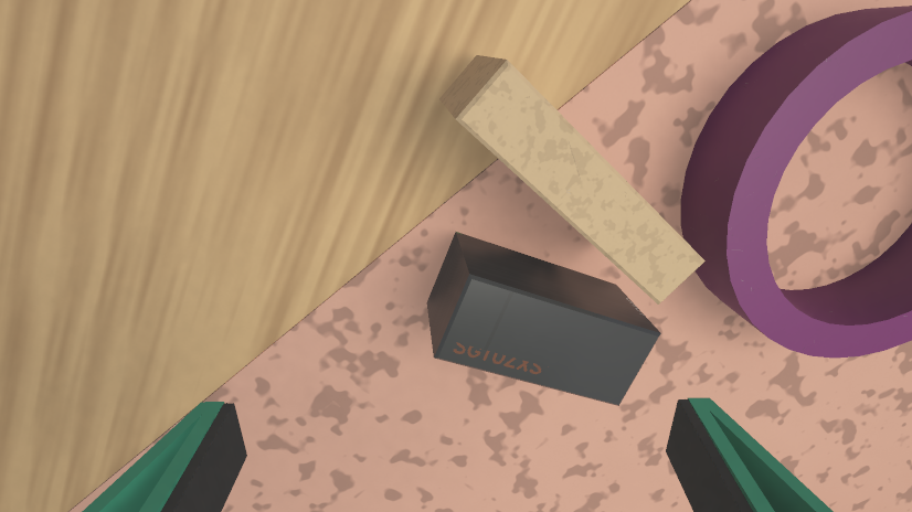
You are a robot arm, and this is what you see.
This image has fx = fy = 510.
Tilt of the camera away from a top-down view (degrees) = 23
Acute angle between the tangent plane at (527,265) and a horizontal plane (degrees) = 90
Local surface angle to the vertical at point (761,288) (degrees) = 90
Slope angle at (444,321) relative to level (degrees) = 88
